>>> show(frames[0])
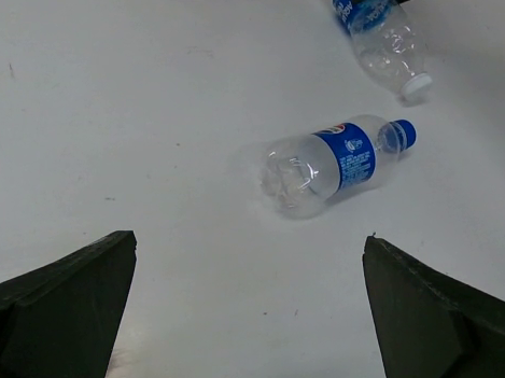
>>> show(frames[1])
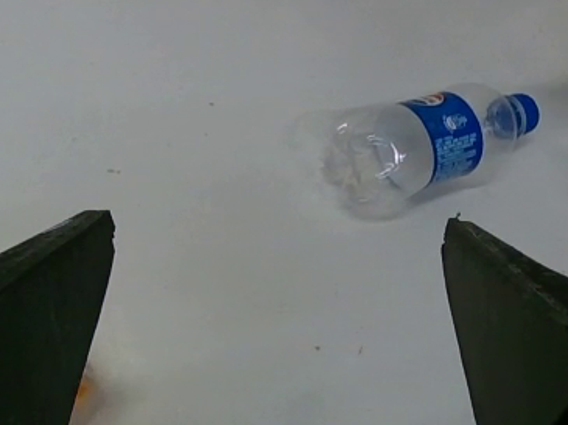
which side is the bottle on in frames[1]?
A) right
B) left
A)
